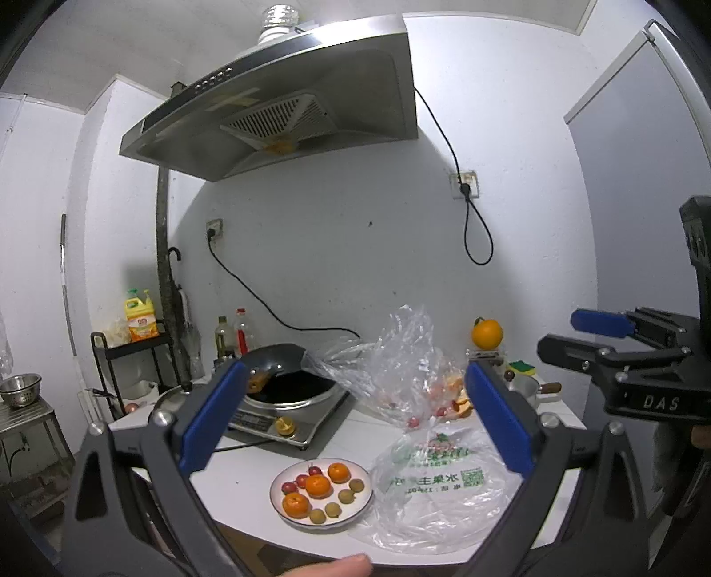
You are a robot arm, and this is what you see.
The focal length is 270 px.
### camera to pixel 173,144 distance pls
Estimated at 25.5 in.

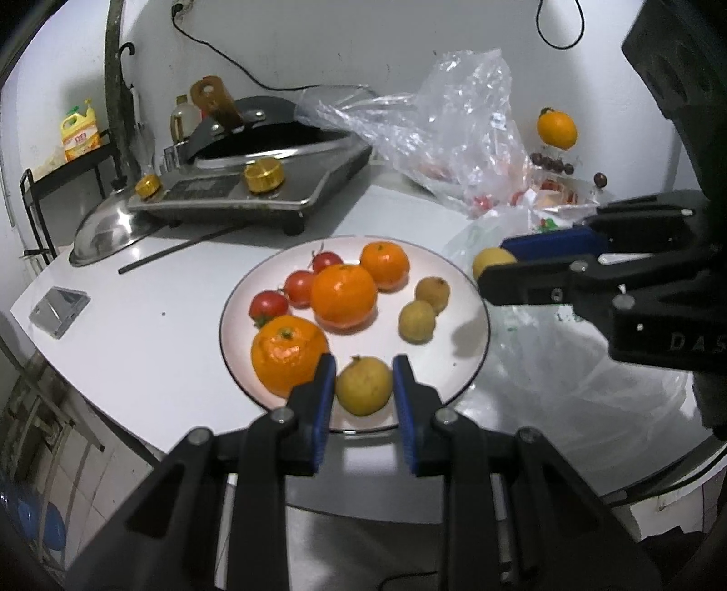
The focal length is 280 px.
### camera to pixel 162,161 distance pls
Estimated at 18.9 in.

